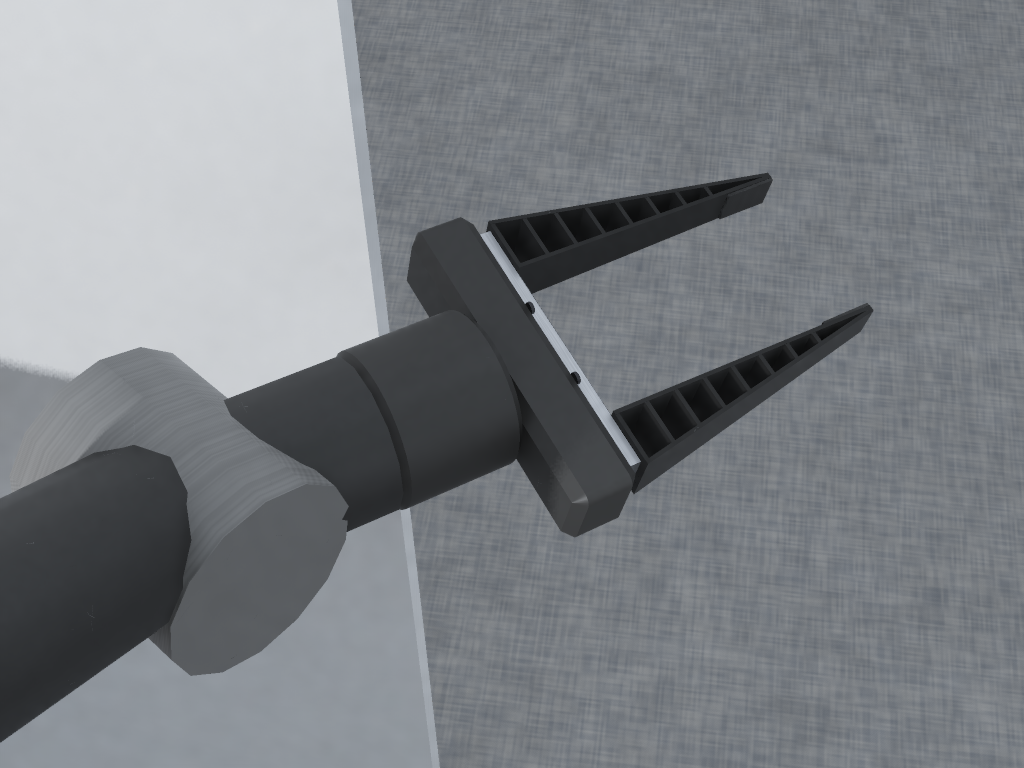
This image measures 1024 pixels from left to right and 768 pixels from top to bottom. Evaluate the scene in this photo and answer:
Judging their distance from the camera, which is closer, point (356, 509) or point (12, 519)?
point (12, 519)

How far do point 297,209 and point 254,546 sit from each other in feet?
0.751

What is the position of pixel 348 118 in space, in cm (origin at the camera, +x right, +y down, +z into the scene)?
(-6.7, -10.9, 62.9)

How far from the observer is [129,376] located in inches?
20.13

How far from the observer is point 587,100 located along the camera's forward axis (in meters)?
2.040

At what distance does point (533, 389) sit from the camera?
55.1 centimetres

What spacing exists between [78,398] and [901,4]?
1870 millimetres

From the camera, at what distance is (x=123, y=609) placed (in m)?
0.442

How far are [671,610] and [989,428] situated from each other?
43.4 cm

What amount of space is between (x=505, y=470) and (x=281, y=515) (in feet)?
3.901

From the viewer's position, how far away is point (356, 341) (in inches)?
29.38

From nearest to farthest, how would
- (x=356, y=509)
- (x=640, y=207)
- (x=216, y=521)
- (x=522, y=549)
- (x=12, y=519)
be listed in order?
(x=12, y=519), (x=216, y=521), (x=356, y=509), (x=640, y=207), (x=522, y=549)

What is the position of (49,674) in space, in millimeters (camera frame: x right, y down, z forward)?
(-124, 78, 411)

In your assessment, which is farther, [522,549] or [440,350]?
[522,549]

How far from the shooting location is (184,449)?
49.1 cm

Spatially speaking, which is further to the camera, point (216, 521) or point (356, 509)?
point (356, 509)

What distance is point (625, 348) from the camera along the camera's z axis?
178.0 centimetres

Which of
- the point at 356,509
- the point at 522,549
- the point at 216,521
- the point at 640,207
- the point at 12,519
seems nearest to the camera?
the point at 12,519

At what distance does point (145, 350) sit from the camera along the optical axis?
1.727 feet

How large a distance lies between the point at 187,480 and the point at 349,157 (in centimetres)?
20.9

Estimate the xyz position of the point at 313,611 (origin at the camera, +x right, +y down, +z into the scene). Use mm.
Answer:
(-127, 145, 975)

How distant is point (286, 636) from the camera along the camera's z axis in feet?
3.306

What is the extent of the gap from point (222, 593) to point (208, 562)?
0.021m
